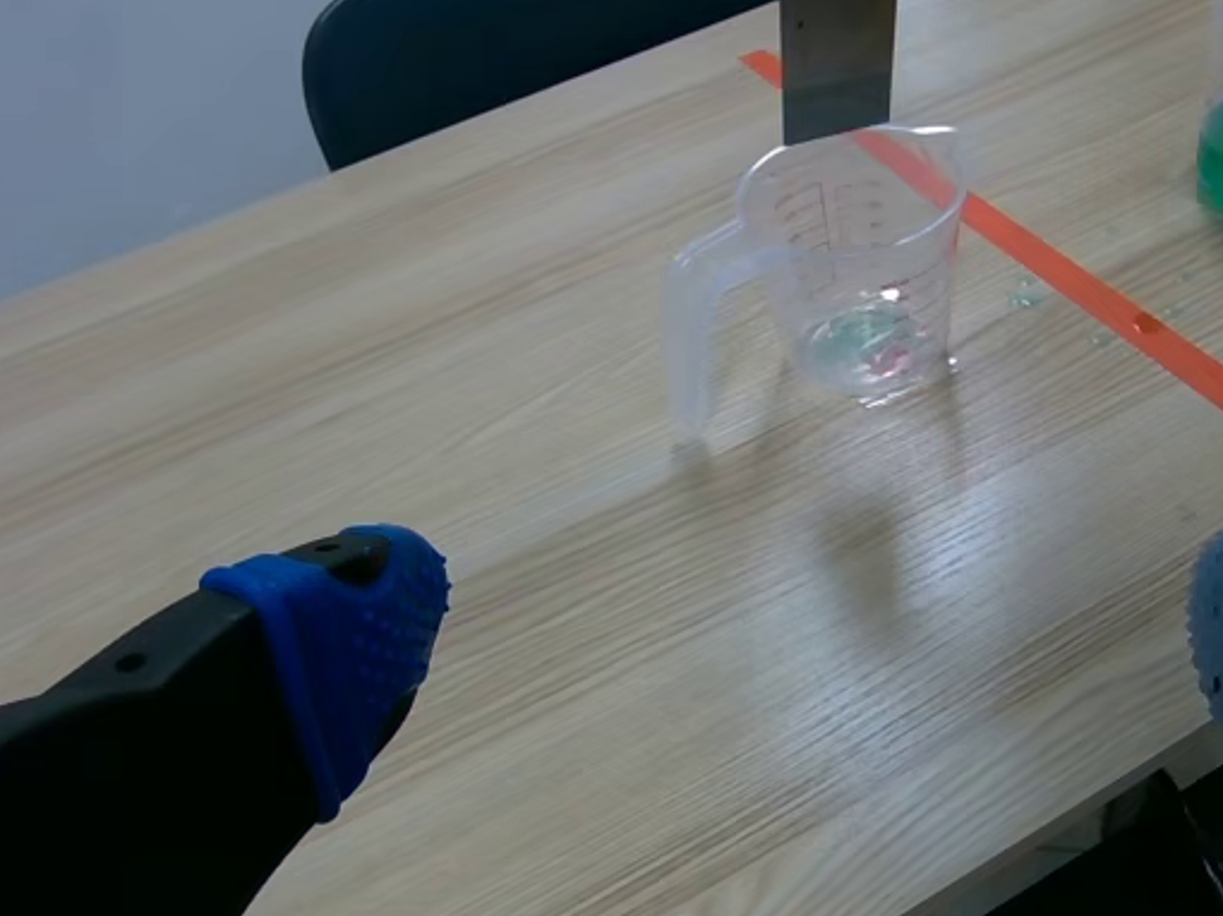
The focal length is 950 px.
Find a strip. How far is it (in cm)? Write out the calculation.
Position in the image: (838, 29)
Endpoints: (780, 40), (893, 40)
Size in the image = 893 - 780 = 113 px
Real size: about 3.6 cm
Distance = focal length * real size / size in the image = 950 * 3.6 / 113 = 30.3 cm
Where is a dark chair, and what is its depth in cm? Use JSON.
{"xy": [521, 20], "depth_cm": 67.0}
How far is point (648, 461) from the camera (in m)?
0.412
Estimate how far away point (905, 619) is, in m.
0.341
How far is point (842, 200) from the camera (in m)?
0.415
